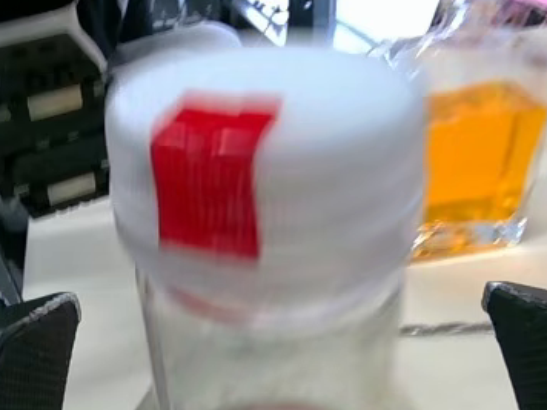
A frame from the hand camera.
Please tell me the depth of the spot at pixel 444,22 as seen from the camera. Use a full sentence.

The depth at the spot at pixel 444,22 is 34.3 centimeters.

Distance from camera to the spot at pixel 495,261: does it exceed 70 centimeters? (yes/no)

no

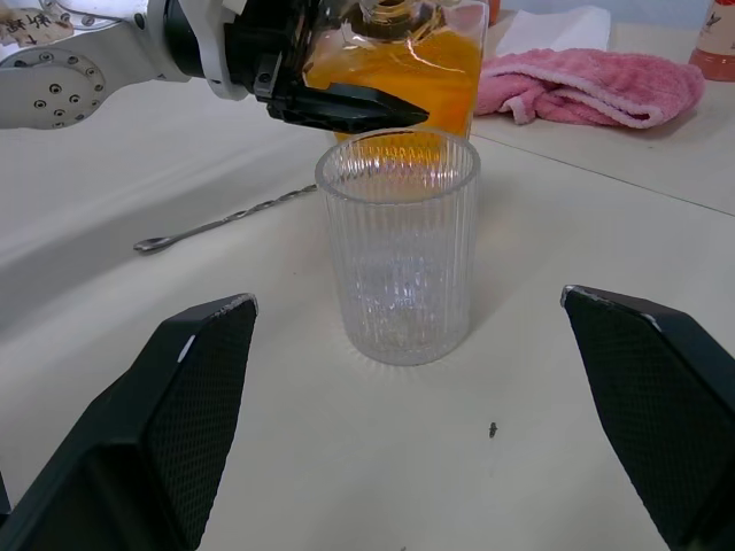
Please tell me the depth of the spot at pixel 583,196 as seen from the camera. Use a full sentence.

The depth at the spot at pixel 583,196 is 31.6 centimeters.

Distance from camera to the spot at pixel 455,396: does it exceed 8.8 centimeters? (yes/no)

yes

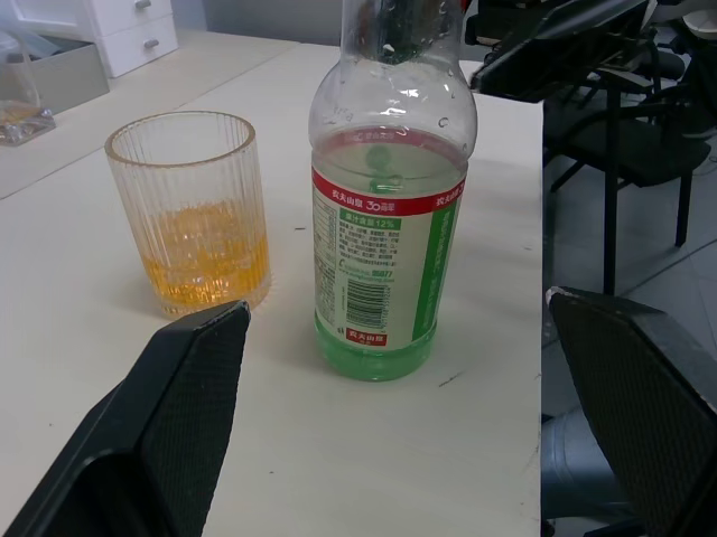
Please tell me the depth of the spot at pixel 207,289 as seen from the camera. Use a full sentence.

The depth at the spot at pixel 207,289 is 23.6 centimeters.

Distance from camera to the spot at pixel 131,90: does it exceed 100 centimeters? (yes/no)

no

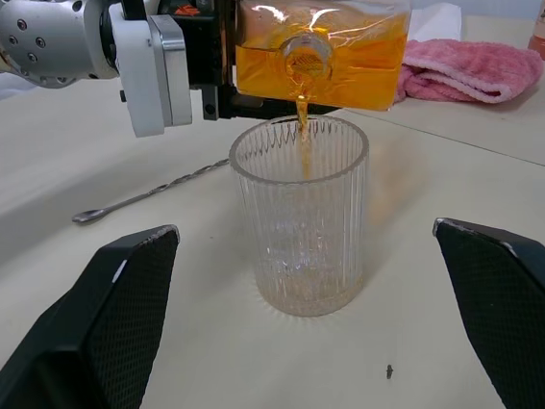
Please tell me the depth of the spot at pixel 540,277 as seen from the camera. Use a full sentence.

The depth at the spot at pixel 540,277 is 6.6 centimeters.

Distance from camera to the spot at pixel 144,245: does it exceed 4 centimeters? (yes/no)

yes

